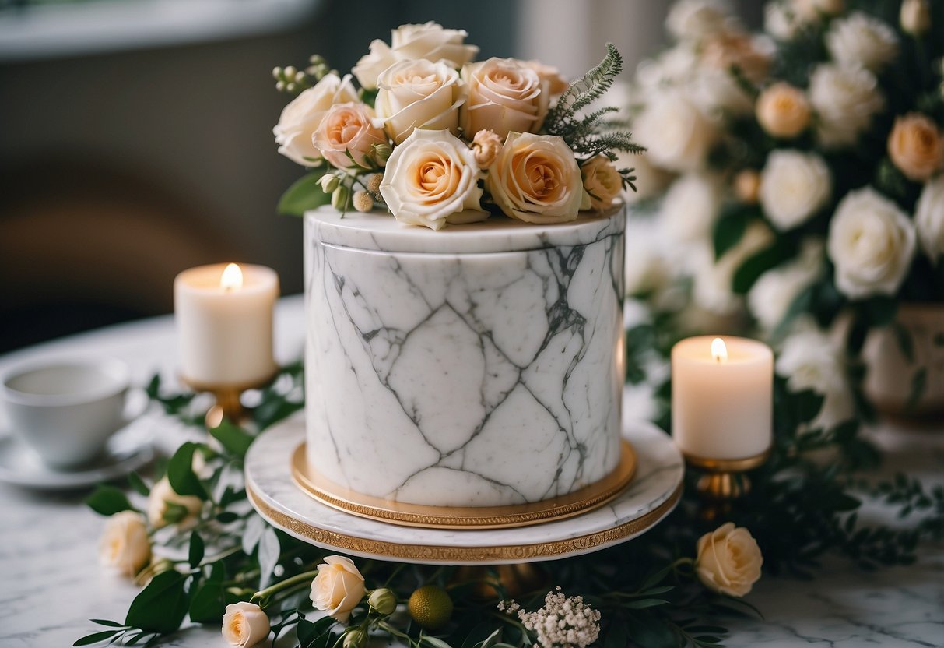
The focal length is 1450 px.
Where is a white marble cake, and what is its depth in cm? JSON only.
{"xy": [464, 358], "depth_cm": 84.1}
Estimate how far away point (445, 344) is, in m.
0.840
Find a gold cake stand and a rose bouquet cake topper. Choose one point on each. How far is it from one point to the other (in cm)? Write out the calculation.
Gold cake stand: at (461, 537), depth ≈ 83.4 cm
Rose bouquet cake topper: at (452, 133), depth ≈ 87.1 cm
Gap in the image plane ≈ 23.8 cm
Depth gap = 87.1 − 83.4 = 3.7 cm
Total distance = √(gap in the image plane² + depth gap²) = √(23.8² + 3.7²) = 24.1 cm
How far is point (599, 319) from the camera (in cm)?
88.1
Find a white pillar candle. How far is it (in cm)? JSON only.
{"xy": [226, 324], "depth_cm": 104.7}
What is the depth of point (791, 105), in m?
1.170
